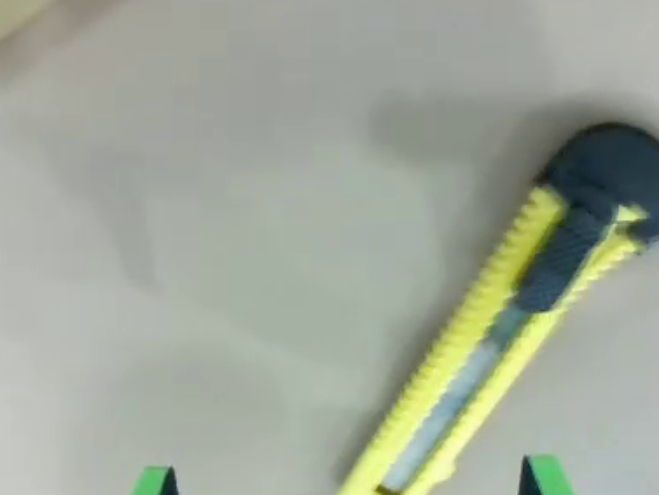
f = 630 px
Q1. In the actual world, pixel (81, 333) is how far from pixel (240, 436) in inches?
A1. 2.4 inches

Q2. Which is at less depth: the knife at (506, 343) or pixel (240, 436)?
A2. The knife at (506, 343)

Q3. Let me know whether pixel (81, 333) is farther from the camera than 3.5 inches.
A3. Yes

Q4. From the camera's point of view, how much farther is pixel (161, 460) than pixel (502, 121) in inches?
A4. 1.8 inches

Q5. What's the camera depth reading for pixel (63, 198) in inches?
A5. 7.1 inches

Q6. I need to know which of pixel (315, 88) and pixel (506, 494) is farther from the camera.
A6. Pixel (506, 494)

